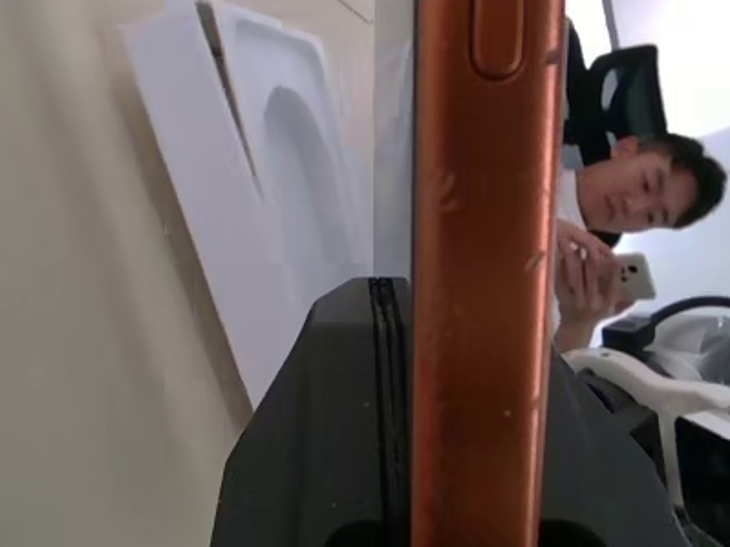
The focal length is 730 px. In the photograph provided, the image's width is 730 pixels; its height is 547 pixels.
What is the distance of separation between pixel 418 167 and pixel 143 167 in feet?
0.492

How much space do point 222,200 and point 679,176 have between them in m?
1.244

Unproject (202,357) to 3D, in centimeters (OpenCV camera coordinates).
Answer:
(-4.3, 2.2, 18.9)

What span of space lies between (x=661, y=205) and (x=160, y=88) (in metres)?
1.252

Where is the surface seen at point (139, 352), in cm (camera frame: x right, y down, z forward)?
(-5.3, 1.9, 16.9)

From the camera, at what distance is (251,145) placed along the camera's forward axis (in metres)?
0.202

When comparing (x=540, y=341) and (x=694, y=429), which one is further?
(x=694, y=429)

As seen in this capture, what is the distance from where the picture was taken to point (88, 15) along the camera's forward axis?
18.7cm

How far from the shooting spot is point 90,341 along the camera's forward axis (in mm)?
155

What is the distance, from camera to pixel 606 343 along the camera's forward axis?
0.314 metres

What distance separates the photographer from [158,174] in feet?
0.639

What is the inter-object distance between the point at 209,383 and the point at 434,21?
0.151 metres

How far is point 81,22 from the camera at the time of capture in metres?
0.183

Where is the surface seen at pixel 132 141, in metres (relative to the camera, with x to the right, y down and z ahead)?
(-0.062, -0.035, 0.188)

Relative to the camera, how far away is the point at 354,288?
0.090m

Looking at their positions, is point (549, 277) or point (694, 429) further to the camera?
point (694, 429)

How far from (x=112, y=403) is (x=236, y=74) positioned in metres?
0.101

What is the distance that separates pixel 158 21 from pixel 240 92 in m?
0.030

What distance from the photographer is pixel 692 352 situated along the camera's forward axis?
0.307 meters

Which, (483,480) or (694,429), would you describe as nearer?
(483,480)

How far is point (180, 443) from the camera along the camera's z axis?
0.564 feet
